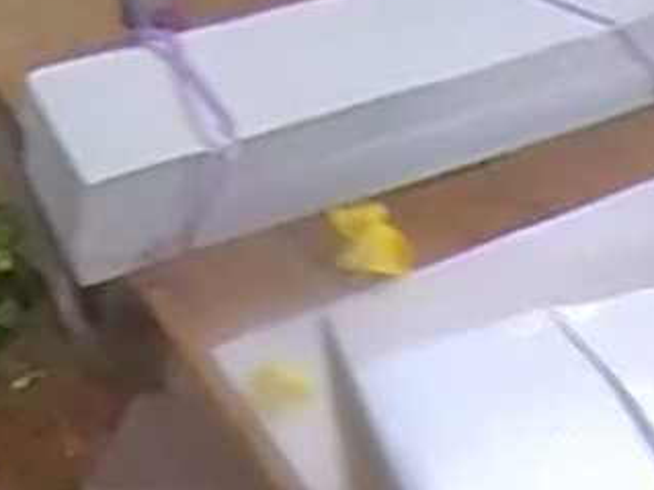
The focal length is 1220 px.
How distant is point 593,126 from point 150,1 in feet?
1.221

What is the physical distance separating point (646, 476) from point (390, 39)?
55.6 cm

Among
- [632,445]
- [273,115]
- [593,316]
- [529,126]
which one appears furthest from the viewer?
[529,126]

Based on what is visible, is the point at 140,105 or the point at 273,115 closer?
the point at 273,115

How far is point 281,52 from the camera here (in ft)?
3.007

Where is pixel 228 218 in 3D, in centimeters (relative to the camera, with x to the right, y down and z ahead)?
(-7.1, -1.9, 89.1)

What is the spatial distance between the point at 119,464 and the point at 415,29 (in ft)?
1.985

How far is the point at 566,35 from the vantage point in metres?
0.918

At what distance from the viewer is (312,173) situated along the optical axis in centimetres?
90.9

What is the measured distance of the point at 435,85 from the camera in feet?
2.988

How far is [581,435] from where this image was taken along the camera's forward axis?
0.454 metres

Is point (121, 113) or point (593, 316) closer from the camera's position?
point (593, 316)

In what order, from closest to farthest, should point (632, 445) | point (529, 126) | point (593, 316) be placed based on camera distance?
point (632, 445)
point (593, 316)
point (529, 126)

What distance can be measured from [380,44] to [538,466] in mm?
546

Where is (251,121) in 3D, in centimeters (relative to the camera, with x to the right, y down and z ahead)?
(-5.3, -8.7, 86.6)

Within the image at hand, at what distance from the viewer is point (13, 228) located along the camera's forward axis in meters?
2.680

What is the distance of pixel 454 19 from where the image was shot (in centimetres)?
94.9

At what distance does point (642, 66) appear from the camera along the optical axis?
96.0 cm

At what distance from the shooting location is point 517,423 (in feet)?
1.512

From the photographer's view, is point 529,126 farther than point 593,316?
Yes

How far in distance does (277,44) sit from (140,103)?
0.515 ft

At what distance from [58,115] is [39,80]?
37mm

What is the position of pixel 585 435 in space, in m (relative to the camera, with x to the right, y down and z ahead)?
(0.097, 0.071, 0.454)
